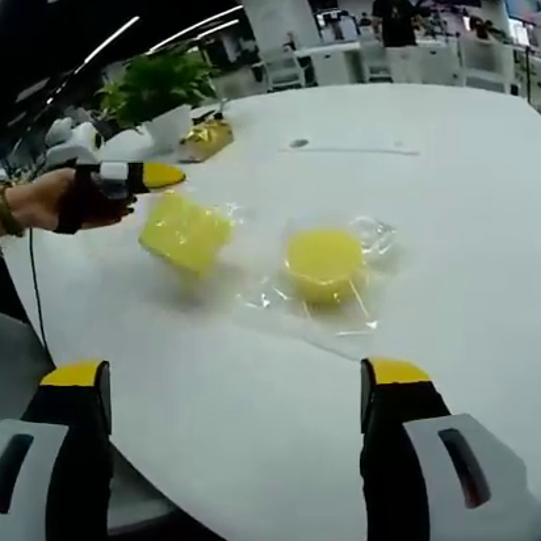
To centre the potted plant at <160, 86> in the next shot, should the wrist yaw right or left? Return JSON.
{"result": "left"}

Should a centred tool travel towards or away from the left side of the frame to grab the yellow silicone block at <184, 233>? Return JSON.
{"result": "towards"}

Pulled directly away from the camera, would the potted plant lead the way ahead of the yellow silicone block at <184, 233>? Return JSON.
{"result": "yes"}

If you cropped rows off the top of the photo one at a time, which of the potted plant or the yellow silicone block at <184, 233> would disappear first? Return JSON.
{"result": "the potted plant"}

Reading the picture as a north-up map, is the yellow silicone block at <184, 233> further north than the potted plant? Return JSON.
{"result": "no"}

